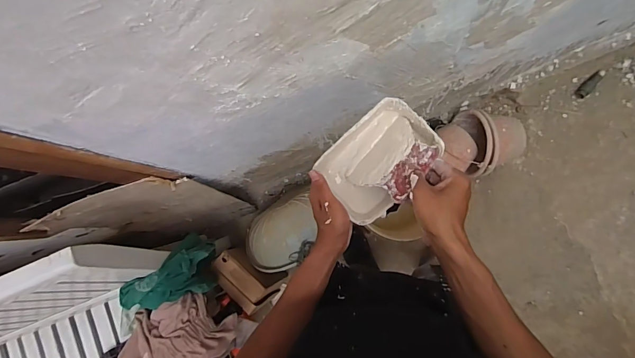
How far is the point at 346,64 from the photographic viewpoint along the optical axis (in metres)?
0.695

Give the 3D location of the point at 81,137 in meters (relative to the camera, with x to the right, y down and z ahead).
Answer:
(-0.382, -0.067, 0.598)

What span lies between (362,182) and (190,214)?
1053mm

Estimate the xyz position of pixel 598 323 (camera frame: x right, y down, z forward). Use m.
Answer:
(1.112, 0.573, 1.461)

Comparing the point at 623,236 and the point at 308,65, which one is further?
the point at 623,236

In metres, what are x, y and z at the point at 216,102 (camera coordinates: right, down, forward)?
(-0.180, -0.136, 0.658)

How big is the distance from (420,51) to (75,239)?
1206 millimetres

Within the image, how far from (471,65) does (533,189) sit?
75.3 cm

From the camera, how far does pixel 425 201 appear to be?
17.43 inches

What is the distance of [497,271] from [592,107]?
77.2 centimetres

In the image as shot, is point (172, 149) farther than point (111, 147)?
Yes

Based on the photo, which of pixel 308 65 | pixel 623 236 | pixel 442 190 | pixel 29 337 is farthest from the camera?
pixel 623 236

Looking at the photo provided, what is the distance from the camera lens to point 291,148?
1151 millimetres

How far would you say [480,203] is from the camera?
154.3 centimetres

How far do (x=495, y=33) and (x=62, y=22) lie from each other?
82.2cm

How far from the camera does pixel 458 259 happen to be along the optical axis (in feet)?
1.392

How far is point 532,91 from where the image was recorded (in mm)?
1482

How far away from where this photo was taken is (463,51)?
0.878 m

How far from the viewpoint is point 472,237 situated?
5.074 ft

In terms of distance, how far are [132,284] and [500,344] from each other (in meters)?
0.944

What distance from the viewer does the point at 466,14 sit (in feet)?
2.232

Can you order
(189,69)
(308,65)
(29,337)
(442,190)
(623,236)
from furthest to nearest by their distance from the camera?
(623,236) → (29,337) → (308,65) → (189,69) → (442,190)

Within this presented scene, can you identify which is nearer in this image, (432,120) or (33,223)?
(33,223)
